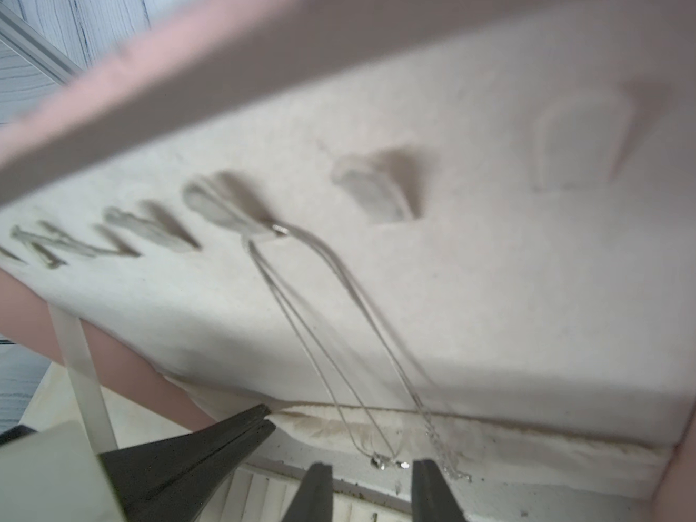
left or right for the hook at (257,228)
left

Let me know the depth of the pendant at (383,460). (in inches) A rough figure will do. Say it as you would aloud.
six inches

